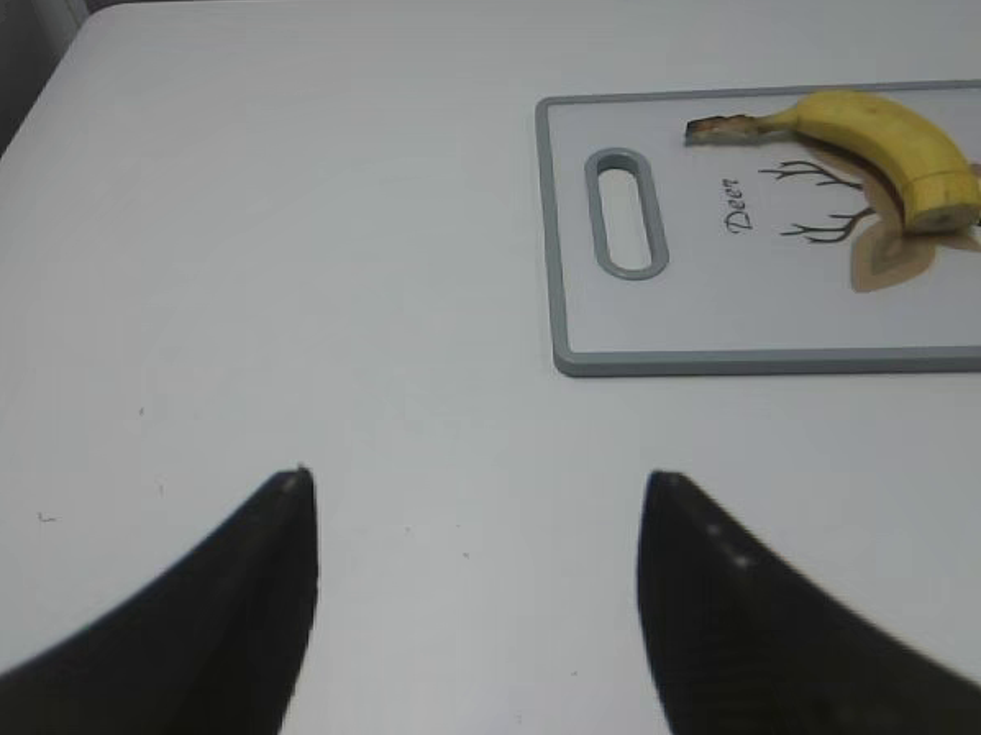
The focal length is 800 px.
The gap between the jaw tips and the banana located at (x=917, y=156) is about 42.7 centimetres.
